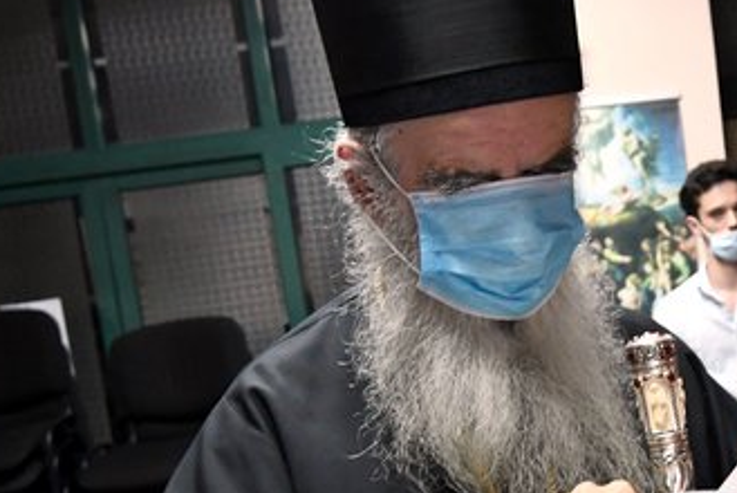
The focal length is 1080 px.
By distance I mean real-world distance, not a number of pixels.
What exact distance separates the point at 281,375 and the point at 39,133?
393 cm

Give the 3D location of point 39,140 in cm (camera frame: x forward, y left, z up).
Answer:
(508, 146, 47)

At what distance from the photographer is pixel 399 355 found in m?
1.43

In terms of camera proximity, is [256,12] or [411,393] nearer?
[411,393]

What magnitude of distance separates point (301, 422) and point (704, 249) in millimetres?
2959

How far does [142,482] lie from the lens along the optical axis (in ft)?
12.9

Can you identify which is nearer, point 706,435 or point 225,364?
point 706,435

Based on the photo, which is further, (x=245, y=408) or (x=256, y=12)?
(x=256, y=12)

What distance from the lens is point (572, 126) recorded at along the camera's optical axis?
1.48 metres

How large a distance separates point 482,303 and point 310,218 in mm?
3655

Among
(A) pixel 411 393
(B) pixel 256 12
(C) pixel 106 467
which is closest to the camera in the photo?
(A) pixel 411 393

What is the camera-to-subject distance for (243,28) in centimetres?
503

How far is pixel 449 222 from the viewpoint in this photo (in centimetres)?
140

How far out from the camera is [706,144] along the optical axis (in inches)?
170

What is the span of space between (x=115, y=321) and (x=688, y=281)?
255 centimetres

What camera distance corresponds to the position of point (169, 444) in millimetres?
4221

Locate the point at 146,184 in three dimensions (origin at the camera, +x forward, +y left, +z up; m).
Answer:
(5.01, 0.98, 0.27)

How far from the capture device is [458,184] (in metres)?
1.41

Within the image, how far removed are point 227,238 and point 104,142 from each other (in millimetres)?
681

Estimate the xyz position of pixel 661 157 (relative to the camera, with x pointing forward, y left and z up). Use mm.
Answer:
(4282, -1183, 359)

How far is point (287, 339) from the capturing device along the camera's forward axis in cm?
156

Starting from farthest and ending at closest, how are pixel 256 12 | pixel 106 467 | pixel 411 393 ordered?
pixel 256 12
pixel 106 467
pixel 411 393

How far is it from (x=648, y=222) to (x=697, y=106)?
51 cm
